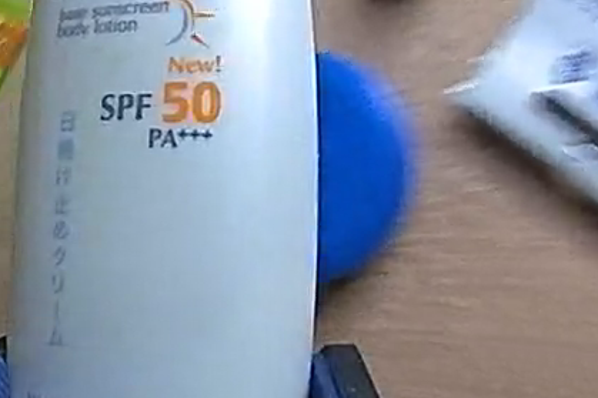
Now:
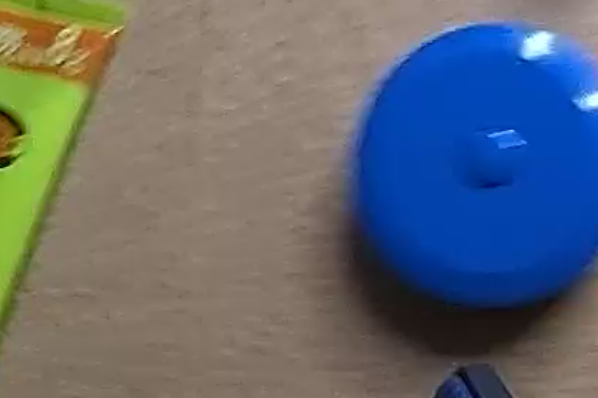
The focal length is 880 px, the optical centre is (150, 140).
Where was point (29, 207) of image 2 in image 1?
out of view
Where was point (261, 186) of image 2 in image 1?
hidden
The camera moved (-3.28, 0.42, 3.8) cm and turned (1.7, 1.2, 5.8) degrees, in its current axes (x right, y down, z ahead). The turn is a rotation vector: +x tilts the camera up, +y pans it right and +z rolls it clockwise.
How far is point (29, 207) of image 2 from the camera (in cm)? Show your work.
In image 1: out of view, so can't triangulate
Depth by eye ≈ 19.3 cm
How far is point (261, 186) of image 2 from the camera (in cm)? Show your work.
In image 1: hidden, so can't triangulate
Depth by eye ≈ 17.6 cm
